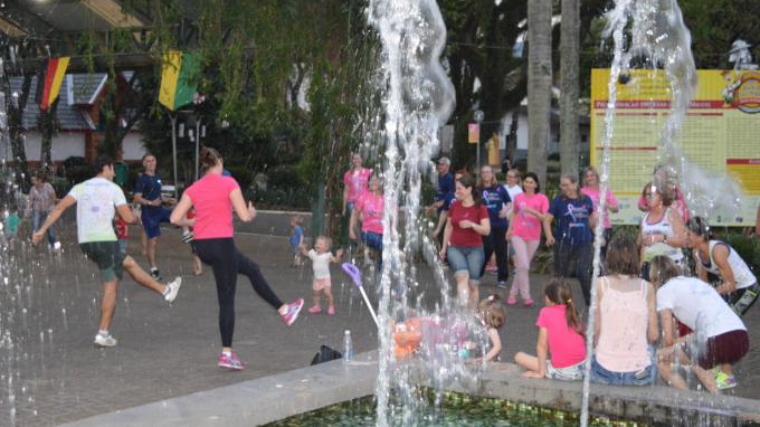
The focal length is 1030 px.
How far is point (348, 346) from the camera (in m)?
7.410
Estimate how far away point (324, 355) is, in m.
7.566
